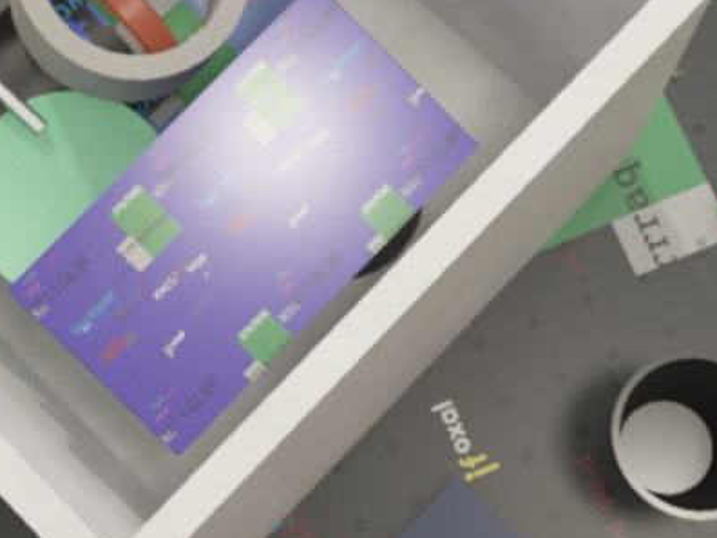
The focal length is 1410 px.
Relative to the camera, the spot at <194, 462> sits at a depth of 0.689m.
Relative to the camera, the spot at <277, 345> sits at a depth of 0.554m.
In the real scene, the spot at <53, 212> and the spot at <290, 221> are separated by 0.105m, point to point.
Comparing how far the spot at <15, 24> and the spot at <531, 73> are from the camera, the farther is the spot at <531, 73>.
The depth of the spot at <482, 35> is 0.695m.
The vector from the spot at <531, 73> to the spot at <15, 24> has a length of 0.250m.
